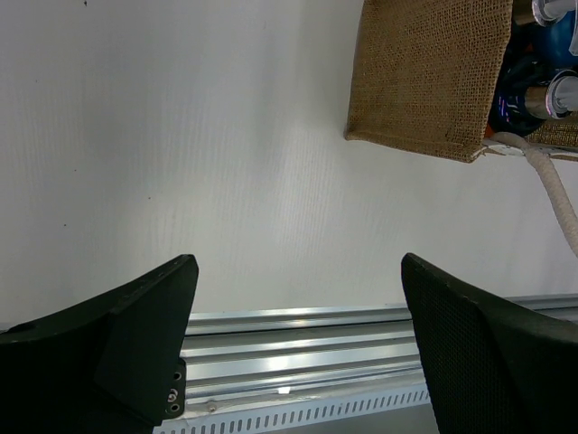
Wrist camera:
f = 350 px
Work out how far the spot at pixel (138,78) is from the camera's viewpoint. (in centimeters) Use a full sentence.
The range from the camera to the spot at pixel (138,78) is 27.6 centimeters.

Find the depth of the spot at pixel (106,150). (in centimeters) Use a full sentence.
The spot at pixel (106,150) has a depth from the camera of 28.3 centimeters.

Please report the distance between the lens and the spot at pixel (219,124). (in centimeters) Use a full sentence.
From where the picture was taken, the spot at pixel (219,124) is about 30.6 centimeters away.

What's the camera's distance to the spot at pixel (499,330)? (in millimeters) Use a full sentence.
Looking through the camera, the spot at pixel (499,330) is about 75 millimeters away.

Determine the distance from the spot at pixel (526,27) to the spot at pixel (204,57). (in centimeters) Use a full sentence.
The vector from the spot at pixel (526,27) to the spot at pixel (204,57) has a length of 22.6 centimeters.

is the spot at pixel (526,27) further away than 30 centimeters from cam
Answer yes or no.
no

